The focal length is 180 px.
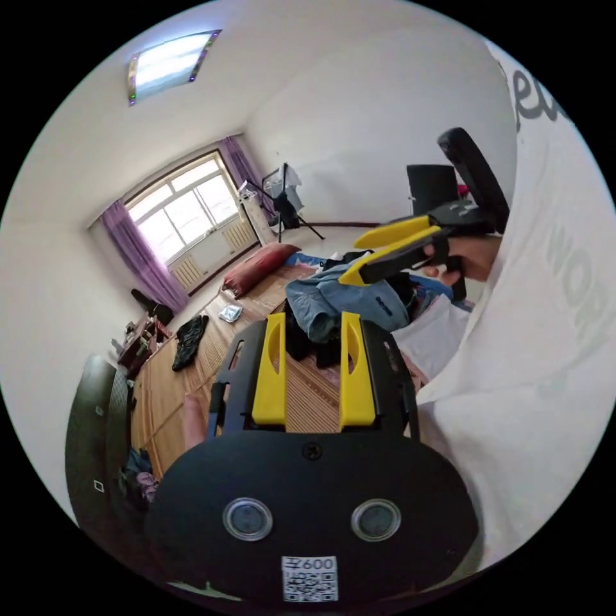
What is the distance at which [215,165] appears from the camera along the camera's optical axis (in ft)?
11.948

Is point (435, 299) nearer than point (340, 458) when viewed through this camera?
No

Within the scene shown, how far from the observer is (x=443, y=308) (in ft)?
2.319

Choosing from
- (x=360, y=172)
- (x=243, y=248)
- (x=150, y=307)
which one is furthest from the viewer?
(x=243, y=248)

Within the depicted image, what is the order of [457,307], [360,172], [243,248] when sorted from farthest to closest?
[243,248] > [360,172] > [457,307]

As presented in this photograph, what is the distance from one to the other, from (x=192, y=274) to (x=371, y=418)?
5.463 metres

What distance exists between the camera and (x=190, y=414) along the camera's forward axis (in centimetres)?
86.7

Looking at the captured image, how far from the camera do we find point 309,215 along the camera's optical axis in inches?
160.87

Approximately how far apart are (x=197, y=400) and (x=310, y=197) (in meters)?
4.226

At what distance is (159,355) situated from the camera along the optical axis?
1577 mm

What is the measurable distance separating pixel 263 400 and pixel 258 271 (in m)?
1.684

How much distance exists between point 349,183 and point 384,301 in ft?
9.844

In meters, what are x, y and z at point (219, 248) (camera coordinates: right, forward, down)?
(-2.604, 4.499, -1.826)

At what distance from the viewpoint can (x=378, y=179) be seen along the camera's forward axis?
228.5 centimetres

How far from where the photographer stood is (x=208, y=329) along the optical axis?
4.871 ft

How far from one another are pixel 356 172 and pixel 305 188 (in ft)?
4.853

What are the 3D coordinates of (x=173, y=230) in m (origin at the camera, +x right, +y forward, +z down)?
(-3.650, 3.635, -2.206)

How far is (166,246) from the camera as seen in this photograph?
11.978 ft

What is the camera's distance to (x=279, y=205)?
2.804 m

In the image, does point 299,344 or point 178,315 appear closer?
point 299,344

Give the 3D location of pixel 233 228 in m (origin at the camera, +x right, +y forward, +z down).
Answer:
(-2.223, 4.502, -2.419)

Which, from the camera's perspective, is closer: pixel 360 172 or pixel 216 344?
pixel 216 344

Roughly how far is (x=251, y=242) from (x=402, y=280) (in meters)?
5.060
